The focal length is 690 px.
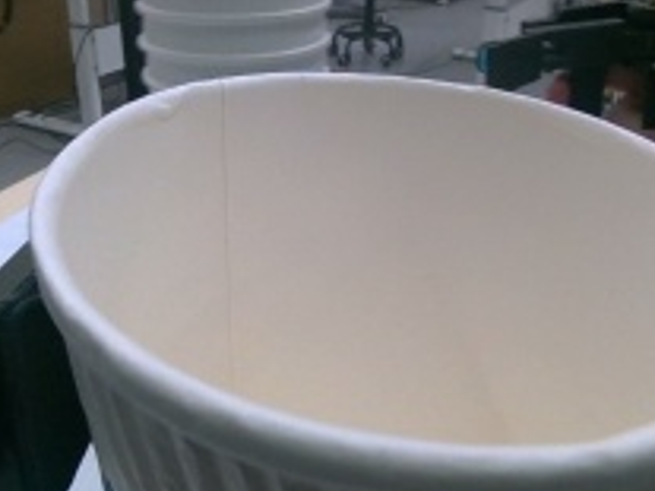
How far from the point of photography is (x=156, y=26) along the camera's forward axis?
0.262 meters

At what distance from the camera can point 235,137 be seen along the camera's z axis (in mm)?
92

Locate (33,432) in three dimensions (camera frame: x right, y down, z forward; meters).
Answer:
(-0.031, 0.019, 0.072)

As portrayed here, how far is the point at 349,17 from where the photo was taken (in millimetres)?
3745

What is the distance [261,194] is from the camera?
9.6 cm

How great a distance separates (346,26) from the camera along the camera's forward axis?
3.456 metres

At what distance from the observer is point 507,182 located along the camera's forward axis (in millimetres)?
92

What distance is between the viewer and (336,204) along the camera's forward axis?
9.7 cm

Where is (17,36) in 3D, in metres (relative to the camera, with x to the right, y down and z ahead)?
(-1.111, -0.749, 2.388)

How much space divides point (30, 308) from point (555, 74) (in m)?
0.333

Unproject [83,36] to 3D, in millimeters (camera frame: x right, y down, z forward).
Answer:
(-763, -655, 2096)

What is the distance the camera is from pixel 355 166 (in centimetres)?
9.6

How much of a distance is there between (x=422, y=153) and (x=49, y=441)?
0.059 meters

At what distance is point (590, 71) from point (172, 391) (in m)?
0.332

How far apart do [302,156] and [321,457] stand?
0.055 metres

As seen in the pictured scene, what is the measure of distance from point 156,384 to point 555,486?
2.9cm

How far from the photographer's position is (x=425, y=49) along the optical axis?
3443 millimetres
